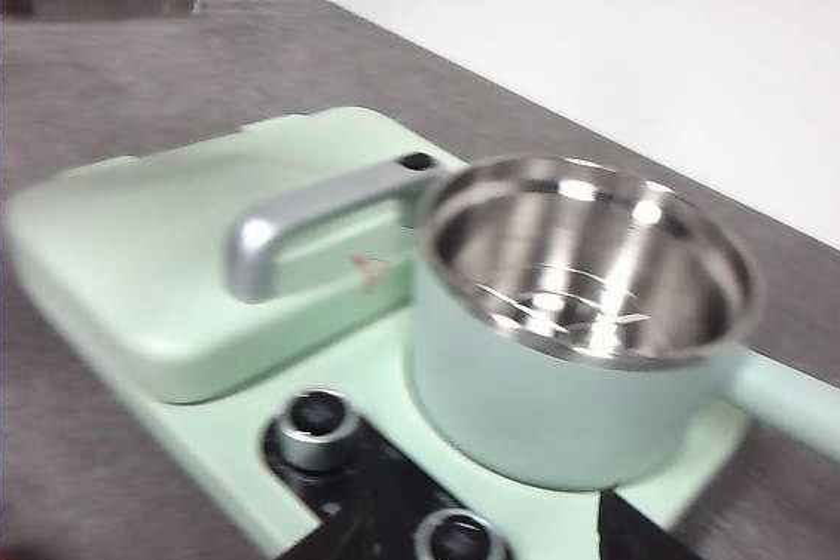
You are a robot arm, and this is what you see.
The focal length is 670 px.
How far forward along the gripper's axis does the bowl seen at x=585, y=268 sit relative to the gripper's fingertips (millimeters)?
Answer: 251 mm.
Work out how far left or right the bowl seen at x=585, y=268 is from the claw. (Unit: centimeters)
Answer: 5.4 cm to the right.
